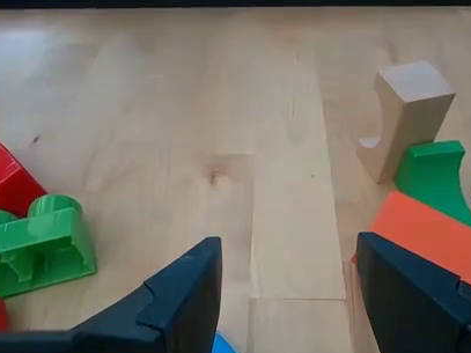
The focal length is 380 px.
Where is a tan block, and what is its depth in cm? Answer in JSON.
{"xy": [406, 114], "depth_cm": 18.7}
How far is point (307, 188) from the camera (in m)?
0.22
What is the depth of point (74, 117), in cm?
27.1
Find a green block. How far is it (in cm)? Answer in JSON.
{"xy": [14, 242], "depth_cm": 17.0}
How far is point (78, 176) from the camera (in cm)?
23.4
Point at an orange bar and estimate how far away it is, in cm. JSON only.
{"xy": [449, 248], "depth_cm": 15.2}
